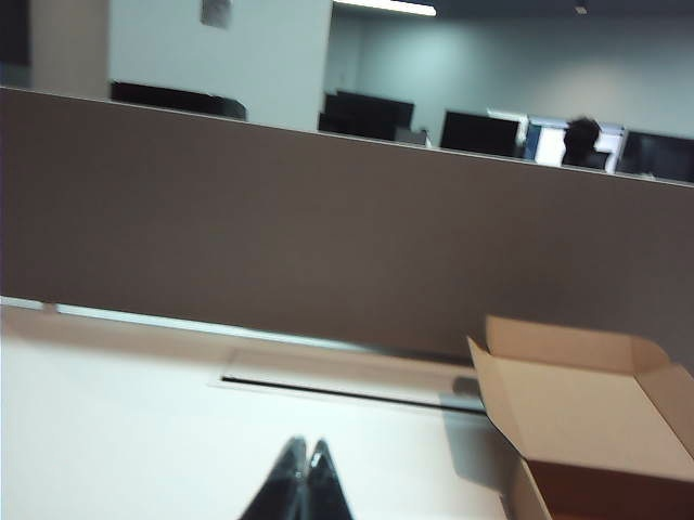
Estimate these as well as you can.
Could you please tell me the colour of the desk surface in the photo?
White or off-white
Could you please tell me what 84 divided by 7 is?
84 divided by 7 is 12.
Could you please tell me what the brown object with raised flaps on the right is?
An open cardboard box
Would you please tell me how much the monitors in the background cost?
I'm afraid the photo can't tell me how much the monitors cost.
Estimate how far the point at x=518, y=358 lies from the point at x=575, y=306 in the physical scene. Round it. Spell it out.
sixteen centimetres
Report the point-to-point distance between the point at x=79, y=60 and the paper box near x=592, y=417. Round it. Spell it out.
two hundred fourteen centimetres
